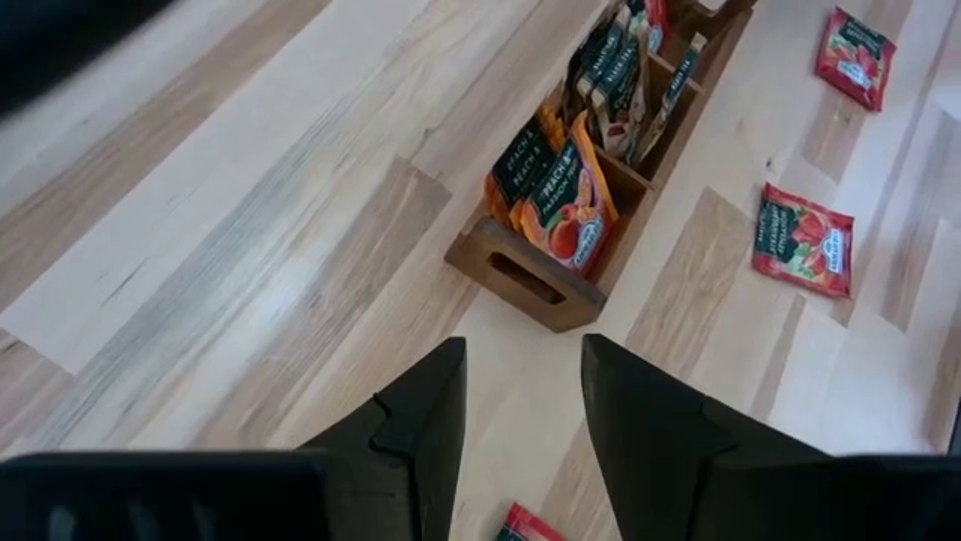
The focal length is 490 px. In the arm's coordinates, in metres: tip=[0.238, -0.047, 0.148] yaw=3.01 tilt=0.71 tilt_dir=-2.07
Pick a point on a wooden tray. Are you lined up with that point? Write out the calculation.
Wooden tray: at (562, 298)
Going straight down, the gripper lands at: (416, 398)
Offset right in the picture: about 0.063 m
Offset up in the picture: about 0.046 m
Picture right, in the arm's axes = (cos(yaw), sin(yaw)) = (cos(3.01), sin(3.01)) = (-0.991, 0.131)
Picture up, in the arm's axes = (-sin(yaw), cos(yaw)) = (-0.131, -0.991)
Move = offset right * picture right + offset up * picture up = 0.063 * (-0.991, 0.131) + 0.046 * (-0.131, -0.991) = (-0.068, -0.037) m
Target = tip + move = (0.238, -0.047) + (-0.068, -0.037) = (0.170, -0.084) m
Length of the move = sqrt((-0.068)^2 + (-0.037)^2) = 0.077 m
Lined up (within 0.02 m)? 0.077 >= 0.02, so no
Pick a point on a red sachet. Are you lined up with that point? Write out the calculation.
Red sachet: at (805, 233)
Going straight down, the gripper lands at: (416, 398)
Offset right in the picture: about 0.260 m
Offset up in the picture: about 0.110 m
Picture right, in the arm's axes = (cos(yaw), sin(yaw)) = (cos(3.01), sin(3.01)) = (-0.991, 0.131)
Picture up, in the arm's axes = (-sin(yaw), cos(yaw)) = (-0.131, -0.991)
Move = offset right * picture right + offset up * picture up = 0.260 * (-0.991, 0.131) + 0.110 * (-0.131, -0.991) = (-0.272, -0.075) m
Target = tip + move = (0.238, -0.047) + (-0.272, -0.075) = (-0.034, -0.122) m
Length of the move = sqrt((-0.272)^2 + (-0.075)^2) = 0.282 m
Lined up (within 0.02 m)? 0.282 >= 0.02, so no
